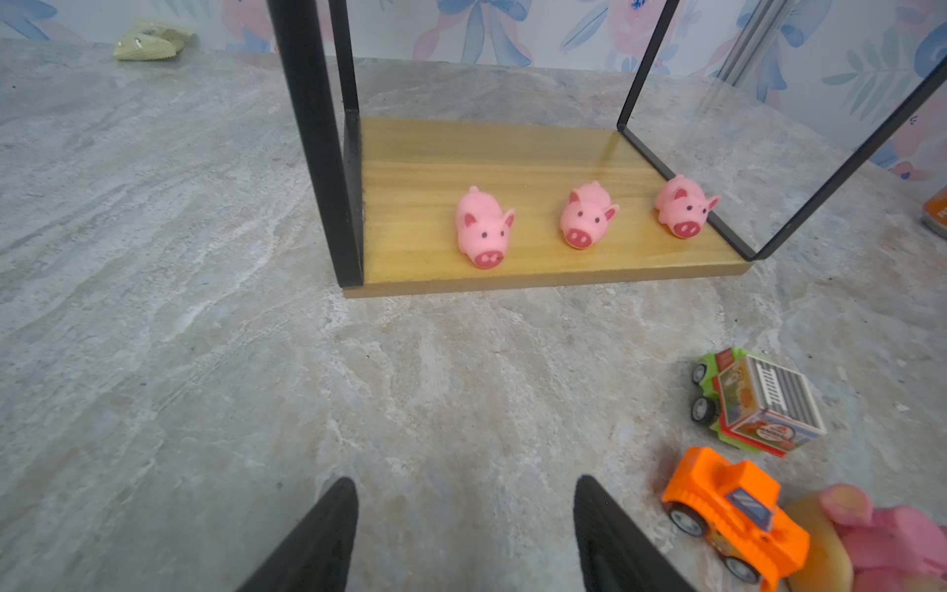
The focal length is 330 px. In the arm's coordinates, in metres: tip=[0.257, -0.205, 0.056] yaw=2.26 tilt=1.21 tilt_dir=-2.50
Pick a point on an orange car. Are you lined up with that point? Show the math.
Orange car: at (721, 498)
Spot straight below the gripper: (449, 530)
Gap right in the image ≈ 0.103 m
Gap up in the image ≈ 0.007 m
Image right, in the arm's axes = (cos(yaw), sin(yaw)) = (cos(2.26), sin(2.26)) = (-0.636, 0.772)
Image up, in the arm's axes = (-sin(yaw), cos(yaw)) = (-0.772, -0.636)
Move = gap right × image right + gap up × image up = 0.103 × (-0.636, 0.772) + 0.007 × (-0.772, -0.636) = (-0.071, 0.075) m
Goal = tip + move = (0.257, -0.205) + (-0.071, 0.075) = (0.186, -0.130) m
Length of the move = √((-0.071)² + 0.075²) = 0.103 m
Lined up (within 0.02 m)? 0.103 ≥ 0.02, so no
